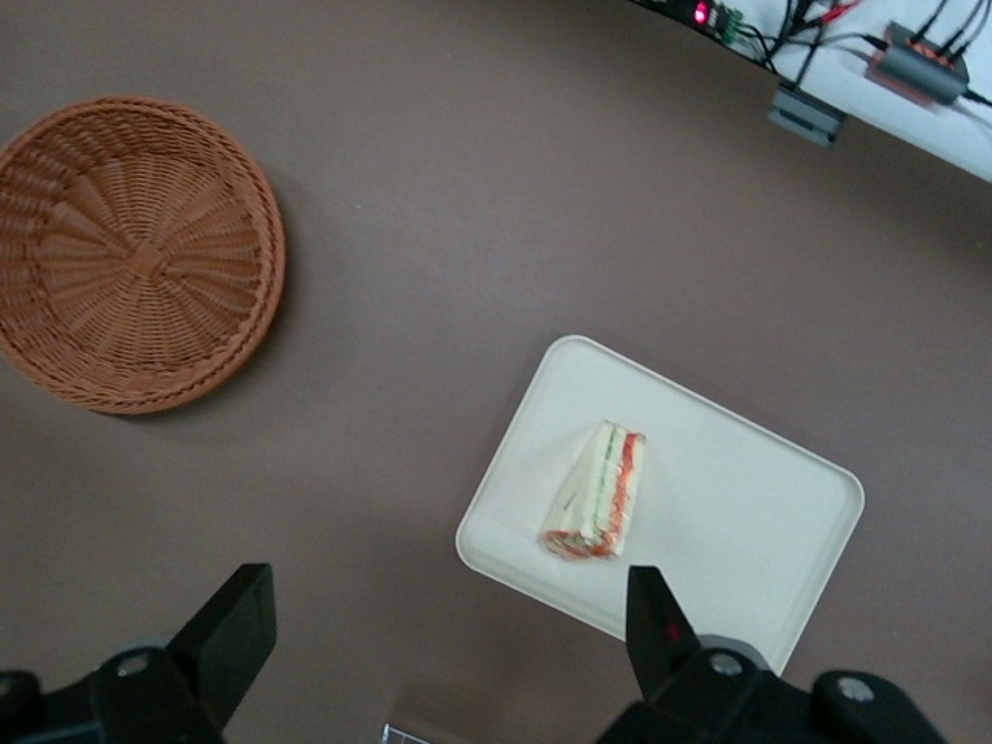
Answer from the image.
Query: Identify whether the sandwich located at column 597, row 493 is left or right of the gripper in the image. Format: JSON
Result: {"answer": "right"}
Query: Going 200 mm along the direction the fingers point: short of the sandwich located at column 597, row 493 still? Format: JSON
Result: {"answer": true}
